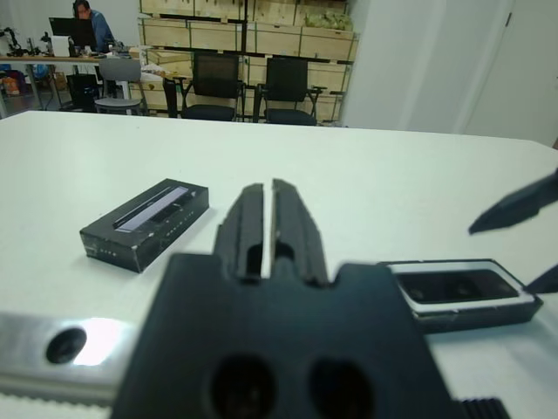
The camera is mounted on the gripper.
[request] Estimate the physical length of the box at x=128, y=237 from the picture. Measure in centimeters. Digits only.
[reply] 11.7
